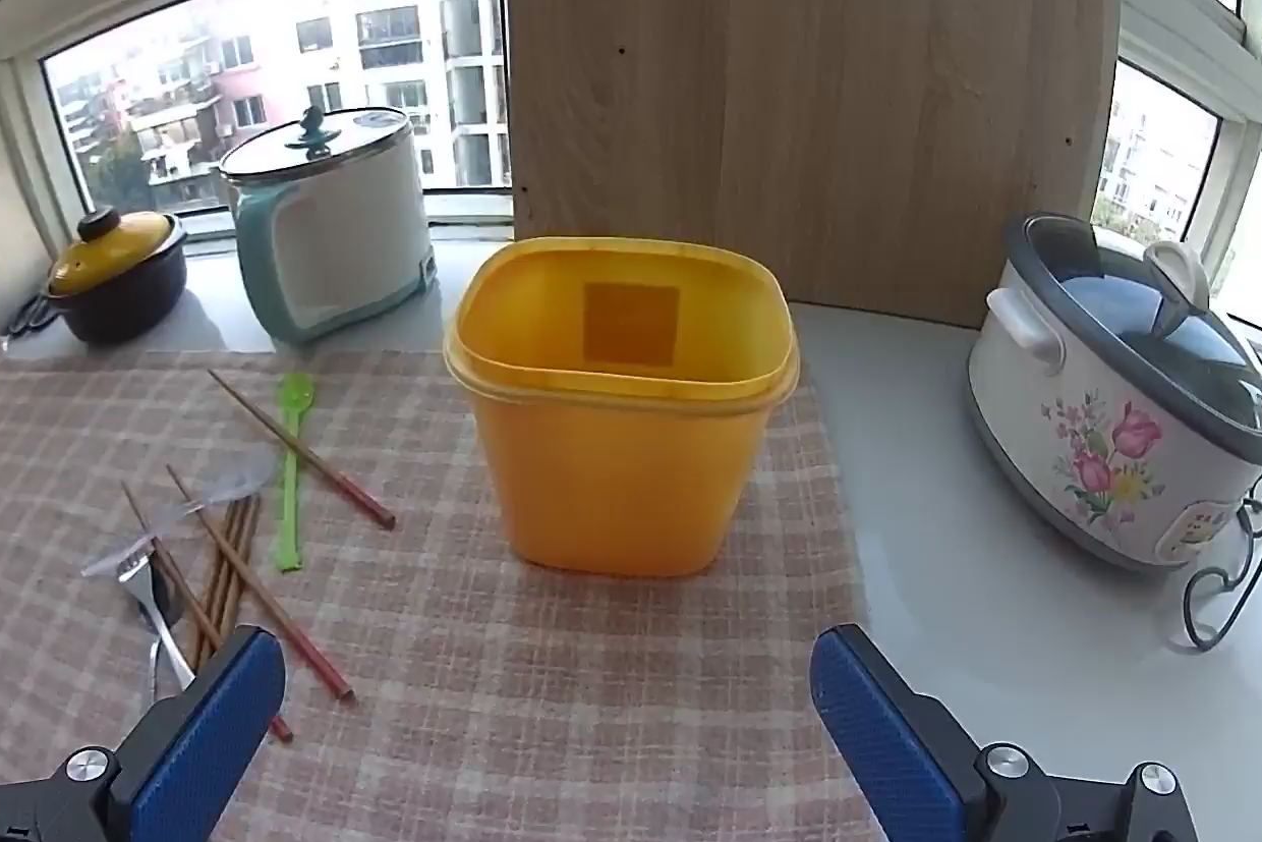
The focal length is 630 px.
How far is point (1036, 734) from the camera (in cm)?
23.4
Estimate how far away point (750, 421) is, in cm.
23.2
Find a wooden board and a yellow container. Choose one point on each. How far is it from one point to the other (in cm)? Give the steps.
Wooden board: pixel (805, 108), depth ~ 41.4 cm
Yellow container: pixel (622, 474), depth ~ 25.7 cm
Gap in the image plane ~ 32.9 cm
Depth gap = 41.4 - 25.7 = 15.7 cm
Total distance = sqrt(gap in the image plane**2 + depth gap**2) = sqrt(32.9**2 + 15.7**2) = 36.5 cm
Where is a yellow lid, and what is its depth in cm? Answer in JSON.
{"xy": [113, 251], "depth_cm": 47.5}
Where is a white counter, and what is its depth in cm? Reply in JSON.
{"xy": [917, 586], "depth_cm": 30.8}
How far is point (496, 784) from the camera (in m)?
0.25
